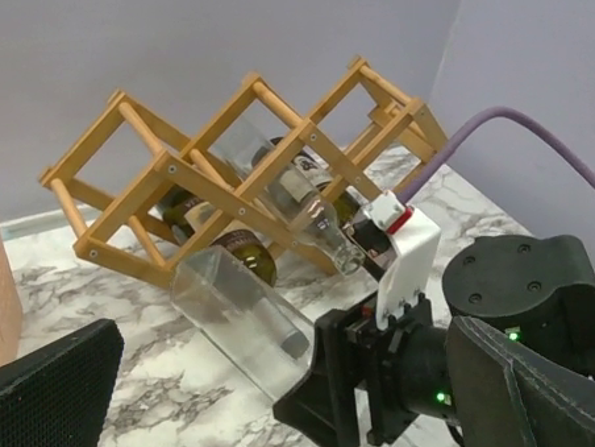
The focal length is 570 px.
camera-to-point (571, 0) distance	0.80 metres
camera-to-point (452, 77) distance	1.02 metres
camera-to-point (548, 373) distance	0.10 metres
camera-to-point (42, 152) distance	0.73 metres
camera-to-point (21, 338) distance	0.62 metres
camera-to-point (557, 218) distance	0.90 metres
point (175, 359) observed depth	0.62 metres
